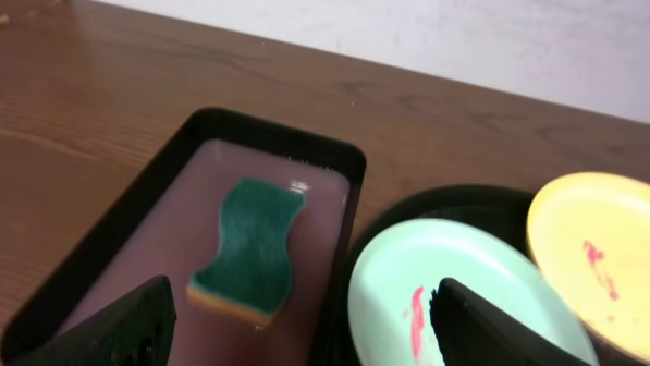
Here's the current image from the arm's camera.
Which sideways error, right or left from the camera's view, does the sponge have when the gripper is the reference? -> Left
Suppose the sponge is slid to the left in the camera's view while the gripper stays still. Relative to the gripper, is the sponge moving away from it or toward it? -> Away from it
